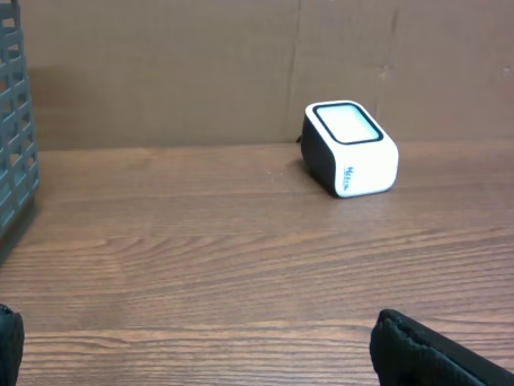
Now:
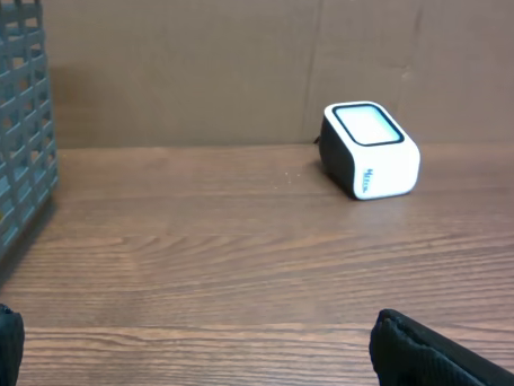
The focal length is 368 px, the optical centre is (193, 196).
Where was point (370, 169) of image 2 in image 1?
[350, 167]
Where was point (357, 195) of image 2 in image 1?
[339, 193]
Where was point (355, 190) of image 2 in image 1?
[336, 188]
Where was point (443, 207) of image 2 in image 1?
[421, 203]
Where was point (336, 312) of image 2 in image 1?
[318, 308]
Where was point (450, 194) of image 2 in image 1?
[428, 191]
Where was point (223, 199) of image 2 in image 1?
[207, 199]
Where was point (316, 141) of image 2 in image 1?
[298, 140]
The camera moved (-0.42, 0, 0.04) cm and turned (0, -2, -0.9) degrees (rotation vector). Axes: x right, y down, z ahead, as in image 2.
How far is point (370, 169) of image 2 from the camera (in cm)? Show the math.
Match in image 1: (350, 167)
Lens distortion: small
Corrected for the turn = (350, 167) rotated by (0, 2, 0.9) degrees = (366, 169)
Shift in x = 366 − 370 = -4 px, too small to triangulate
Depth ≈ 43.8 cm
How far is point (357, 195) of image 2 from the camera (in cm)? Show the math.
Match in image 1: (339, 193)
Lens distortion: small
Corrected for the turn = (339, 193) rotated by (0, 2, 0.9) degrees = (354, 195)
Shift in x = 354 − 357 = -3 px, too small to triangulate
Depth ≈ 45.2 cm
